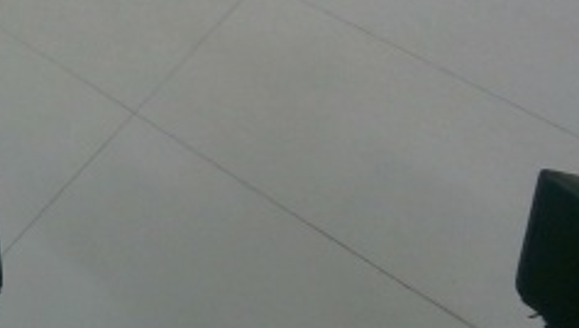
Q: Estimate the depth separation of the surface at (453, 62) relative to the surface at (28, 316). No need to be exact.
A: Approx. 69 millimeters.
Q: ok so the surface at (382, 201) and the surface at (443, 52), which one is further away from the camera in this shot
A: The surface at (443, 52).
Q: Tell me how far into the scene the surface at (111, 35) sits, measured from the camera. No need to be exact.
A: Approx. 230 millimeters.
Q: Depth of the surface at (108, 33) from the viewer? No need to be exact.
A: Approx. 230 millimeters.
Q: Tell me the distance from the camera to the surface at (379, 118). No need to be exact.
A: Approx. 224 millimeters.
